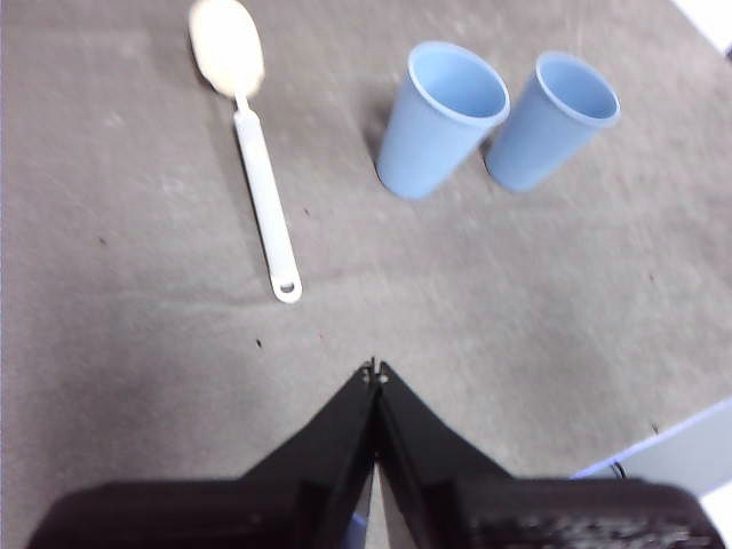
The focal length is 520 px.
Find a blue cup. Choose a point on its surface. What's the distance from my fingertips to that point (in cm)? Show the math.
Where the fingertips would meet: pixel (374, 380), depth: about 13.3 cm
Blue cup: pixel (547, 134), depth: about 43.2 cm
Ahead = object depth - fingertip depth = 43.2 - 13.3 = 29.9 cm
Right of the fingertips: about 14.3 cm
Down from the fingertips: about -14.4 cm
Distance = sqrt(ahead^2 + right^2 + down^2) = sqrt(29.9^2 + 14.3^2 + (-14.4)^2) = 36.1 cm
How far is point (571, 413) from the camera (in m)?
0.40
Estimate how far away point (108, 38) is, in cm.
43.3
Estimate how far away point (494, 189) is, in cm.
50.2
